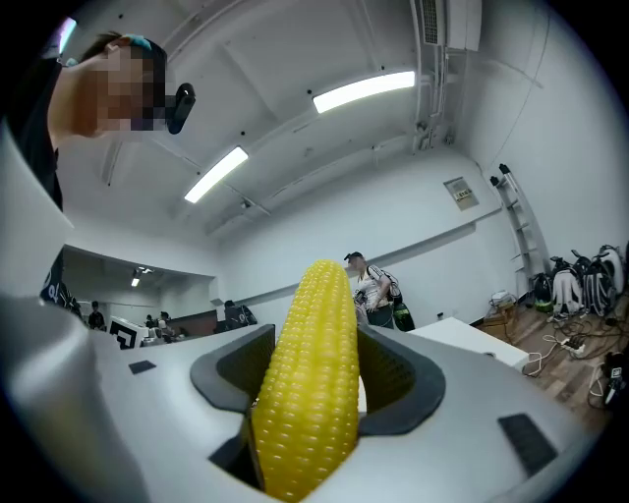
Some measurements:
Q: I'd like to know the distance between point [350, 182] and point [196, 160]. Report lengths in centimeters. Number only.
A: 264.8
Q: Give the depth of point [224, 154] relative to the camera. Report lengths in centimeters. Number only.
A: 188.4
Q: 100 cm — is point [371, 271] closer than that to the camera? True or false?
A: false
